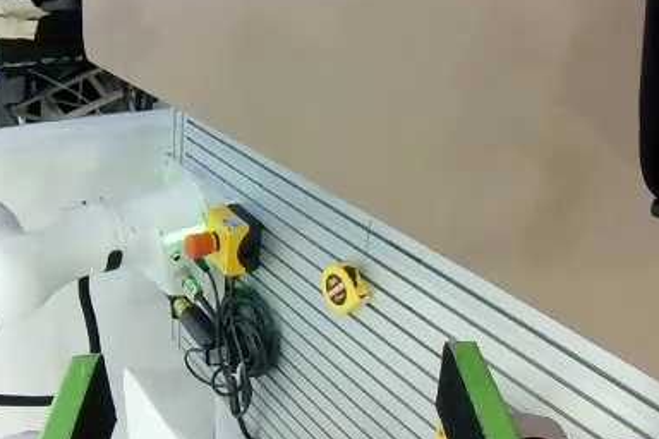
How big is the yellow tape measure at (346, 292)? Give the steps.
Real size ≈ 5.6 cm
Edge pixels: (332, 267), (355, 307)
Size in pixels = √((355 − 332)² + (307 − 267)²) = 46 px
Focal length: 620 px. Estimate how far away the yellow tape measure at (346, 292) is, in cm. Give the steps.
Depth = focal length × real size / size in pixels = 620 × 5.6 / 46 = 75.5 cm
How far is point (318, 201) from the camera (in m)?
0.78
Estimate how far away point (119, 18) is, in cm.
87.3
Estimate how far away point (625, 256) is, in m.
0.31
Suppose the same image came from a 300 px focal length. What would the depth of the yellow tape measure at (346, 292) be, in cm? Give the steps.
Depth = focal length × real size / size in pixels = 300 × 5.6 / 46 = 36.5 cm
